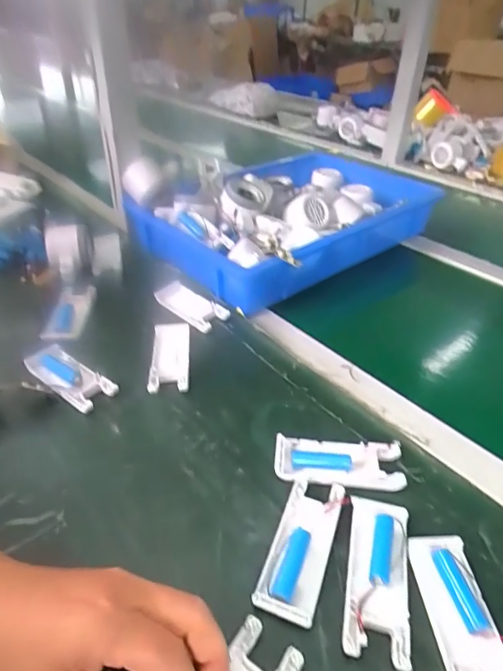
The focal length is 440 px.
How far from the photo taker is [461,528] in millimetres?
343

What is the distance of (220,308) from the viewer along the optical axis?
533mm

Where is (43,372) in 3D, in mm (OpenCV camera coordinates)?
(-214, 38, 455)

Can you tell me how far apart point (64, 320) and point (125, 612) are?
0.386 meters

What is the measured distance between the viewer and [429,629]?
0.917 ft

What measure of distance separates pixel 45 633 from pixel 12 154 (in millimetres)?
869

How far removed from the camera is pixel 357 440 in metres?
0.393

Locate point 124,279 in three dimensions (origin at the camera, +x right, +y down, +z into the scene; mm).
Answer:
(-169, -74, 589)

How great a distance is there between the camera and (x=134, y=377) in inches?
18.07

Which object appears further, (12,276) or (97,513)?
(12,276)

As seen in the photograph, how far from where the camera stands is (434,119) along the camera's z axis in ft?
3.823

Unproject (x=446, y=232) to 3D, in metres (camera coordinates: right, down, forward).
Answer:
(0.439, -0.232, 1.002)

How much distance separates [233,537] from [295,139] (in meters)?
1.214

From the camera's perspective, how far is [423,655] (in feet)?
0.886

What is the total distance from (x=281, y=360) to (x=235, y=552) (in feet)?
0.691

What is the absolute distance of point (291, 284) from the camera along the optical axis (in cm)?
55.8

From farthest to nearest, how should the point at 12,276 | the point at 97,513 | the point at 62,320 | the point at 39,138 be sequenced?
the point at 39,138, the point at 12,276, the point at 62,320, the point at 97,513

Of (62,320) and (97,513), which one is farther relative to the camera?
(62,320)

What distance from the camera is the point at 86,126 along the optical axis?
1.755 meters

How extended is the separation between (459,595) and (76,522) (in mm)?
276

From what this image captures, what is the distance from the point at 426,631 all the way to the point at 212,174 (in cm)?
62.2

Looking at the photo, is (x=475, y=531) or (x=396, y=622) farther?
(x=475, y=531)

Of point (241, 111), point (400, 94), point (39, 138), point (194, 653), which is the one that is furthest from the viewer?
point (39, 138)
